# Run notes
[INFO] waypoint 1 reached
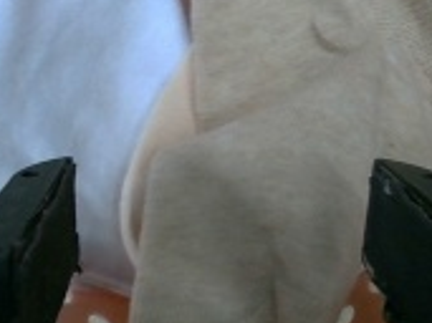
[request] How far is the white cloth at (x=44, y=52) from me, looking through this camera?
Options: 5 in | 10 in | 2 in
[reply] 5 in
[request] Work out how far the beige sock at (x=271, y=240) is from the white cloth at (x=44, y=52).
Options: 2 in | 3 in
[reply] 3 in
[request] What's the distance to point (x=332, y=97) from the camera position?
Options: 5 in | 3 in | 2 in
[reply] 5 in
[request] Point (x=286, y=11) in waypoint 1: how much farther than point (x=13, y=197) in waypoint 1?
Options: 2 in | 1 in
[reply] 2 in
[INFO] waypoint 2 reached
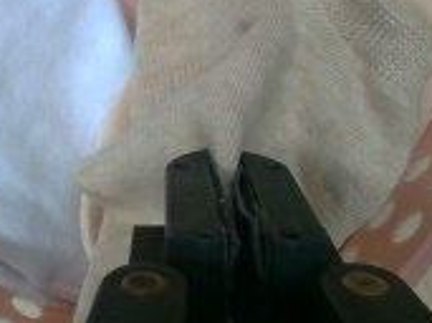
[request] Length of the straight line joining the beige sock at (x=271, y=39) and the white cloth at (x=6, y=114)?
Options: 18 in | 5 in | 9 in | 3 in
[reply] 3 in
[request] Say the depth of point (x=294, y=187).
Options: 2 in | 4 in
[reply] 4 in
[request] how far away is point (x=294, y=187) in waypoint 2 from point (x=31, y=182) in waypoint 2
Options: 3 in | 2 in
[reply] 3 in
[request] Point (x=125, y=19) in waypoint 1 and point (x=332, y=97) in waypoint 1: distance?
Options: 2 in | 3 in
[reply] 2 in
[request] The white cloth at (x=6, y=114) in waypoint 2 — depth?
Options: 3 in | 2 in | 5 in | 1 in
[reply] 5 in
